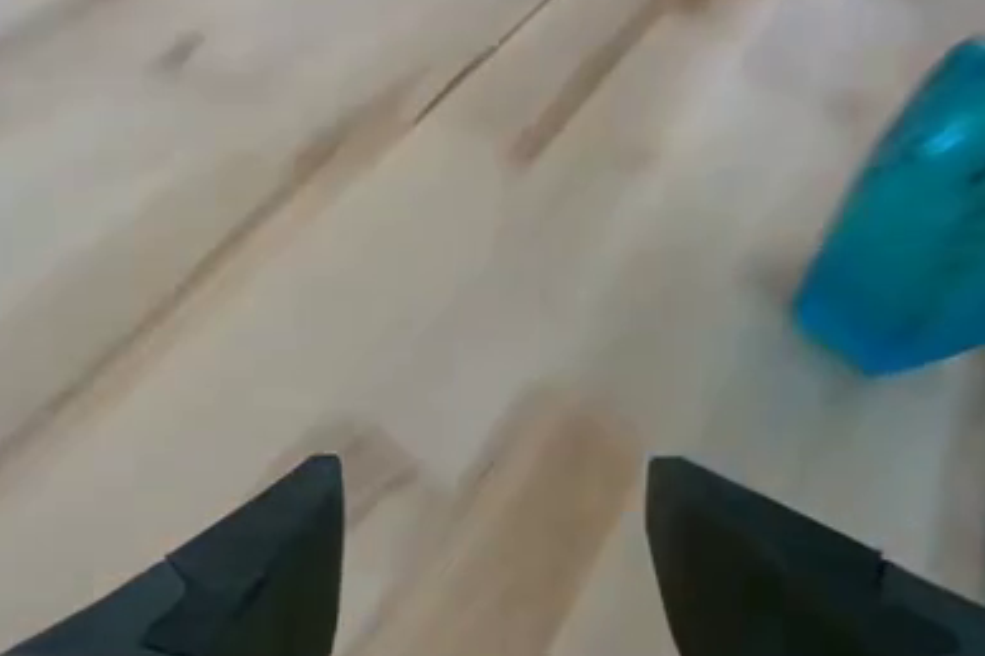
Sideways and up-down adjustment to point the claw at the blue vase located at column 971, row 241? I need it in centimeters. right by 14.5, then up by 0.4
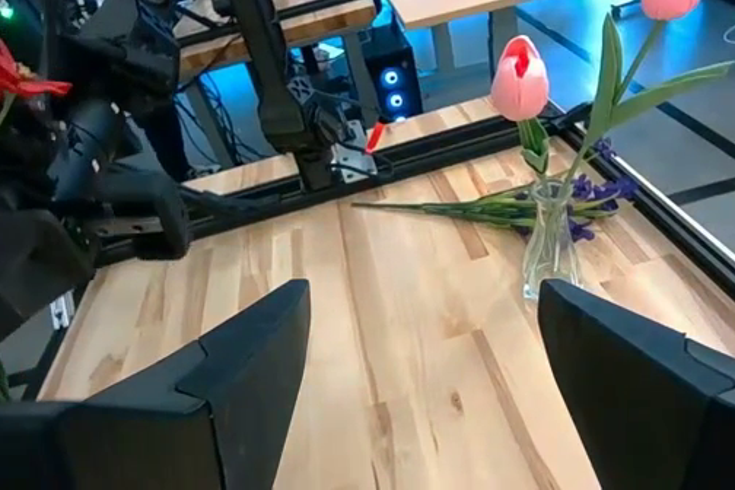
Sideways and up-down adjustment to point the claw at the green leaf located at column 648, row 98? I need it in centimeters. right by 16.0, then up by 2.3
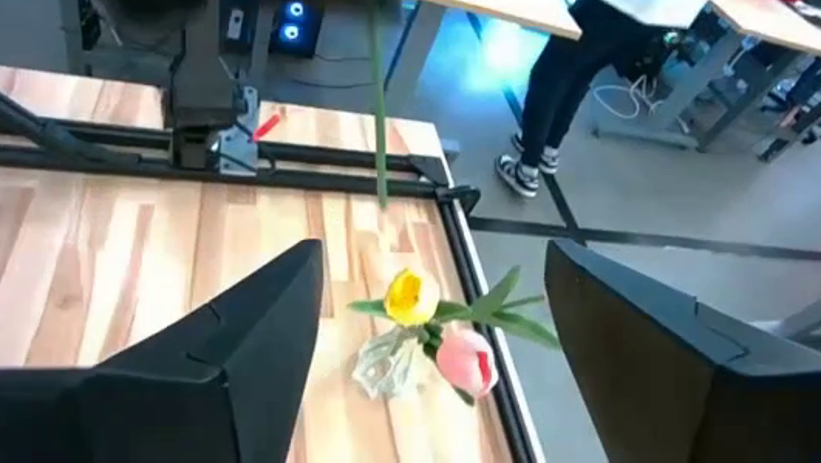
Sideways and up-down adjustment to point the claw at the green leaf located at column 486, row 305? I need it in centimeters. right by 6.0, then down by 18.5
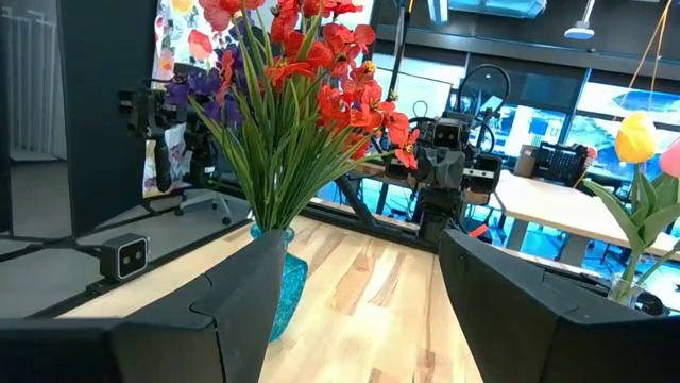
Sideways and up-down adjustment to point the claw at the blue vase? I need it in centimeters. left by 5.8, then down by 16.4
